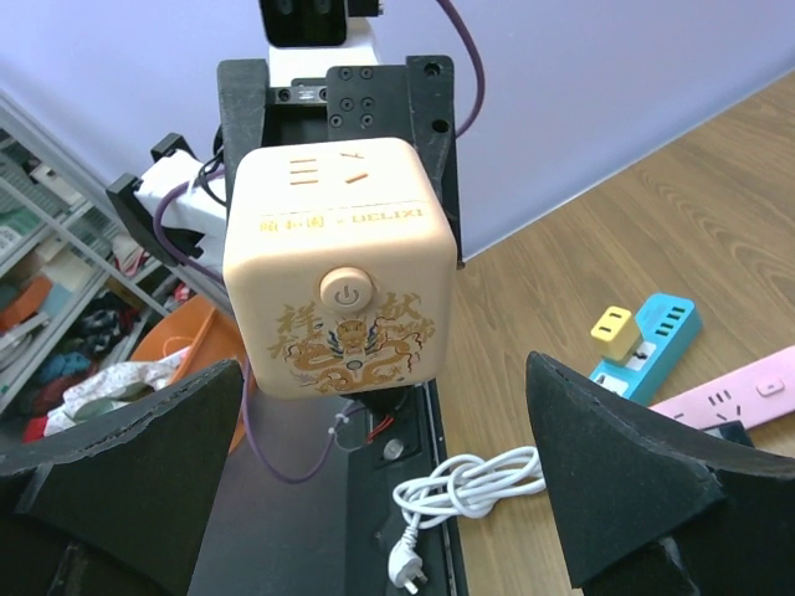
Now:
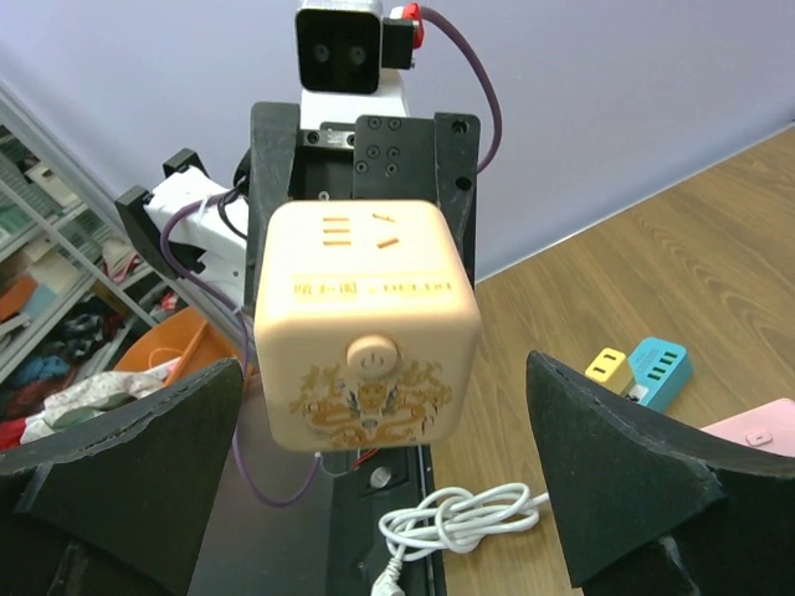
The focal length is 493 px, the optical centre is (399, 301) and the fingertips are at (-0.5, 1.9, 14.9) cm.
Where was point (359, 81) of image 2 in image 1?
[327, 32]
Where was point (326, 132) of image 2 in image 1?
[297, 88]
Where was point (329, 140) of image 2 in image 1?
[301, 97]
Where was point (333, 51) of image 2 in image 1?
[296, 3]
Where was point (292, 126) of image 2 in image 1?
[260, 82]
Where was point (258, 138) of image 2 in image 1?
[227, 97]
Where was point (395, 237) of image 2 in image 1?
[364, 172]
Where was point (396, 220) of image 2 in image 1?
[365, 156]
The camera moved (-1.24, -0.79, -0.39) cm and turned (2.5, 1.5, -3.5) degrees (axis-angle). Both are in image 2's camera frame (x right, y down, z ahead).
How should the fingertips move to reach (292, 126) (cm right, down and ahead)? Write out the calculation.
In image 1: (260, 82)
Lens distortion: small
With the camera's turn undone = (260, 82) rotated by (-2.5, -1.5, 3.5) degrees = (262, 97)
Shift in x = 262 − 292 = -30 px
Pixels from centre = 262 − 399 = -137 px
Depth = (focal length × move right − pixels from centre × move ahead) ÷ shift = (493 × (-1.24) − (-137) × (-0.39)) ÷ (-30) = (-611.32 − 53.43) ÷ (-30) = -664.75 ÷ (-30) = 22.2 cm
Right of the camera = (x − centre x) × depth ÷ focal length = (292 − 399) × 22.2 ÷ 493 = -4.8 cm
Down from the camera = (y − centre y) × depth ÷ focal length = (126 − 301) × 22.2 ÷ 493 = -7.9 cm
From the fingertips = (right, down, depth) − fingertips = (-4.8, -7.9, 22.2) − (-0.5, 1.9, 14.9) = (-4.3, -9.8, 7.3) cm
Between the fingers? no
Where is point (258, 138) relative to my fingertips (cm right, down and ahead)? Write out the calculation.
In image 1: (227, 97)
Lens distortion: small
With the camera's turn undone = (227, 97) rotated by (-2.5, -1.5, 3.5) degrees = (228, 110)
Shift in x = 228 − 258 = -30 px
Pixels from centre = 228 − 399 = -171 px
Depth = (focal length × move right − pixels from centre × move ahead) ÷ shift = (493 × (-1.24) − (-171) × (-0.39)) ÷ (-30) = (-611.32 − 66.69) ÷ (-30) = -678.01 ÷ (-30) = 22.6 cm
Right of the camera = (x − centre x) × depth ÷ focal length = (258 − 399) × 22.6 ÷ 493 = -6.5 cm
Down from the camera = (y − centre y) × depth ÷ focal length = (138 − 301) × 22.6 ÷ 493 = -7.5 cm
From the fingertips = (right, down, depth) − fingertips = (-6.5, -7.5, 22.6) − (-0.5, 1.9, 14.9) = (-6.0, -9.4, 7.7) cm
Between the fingers? no
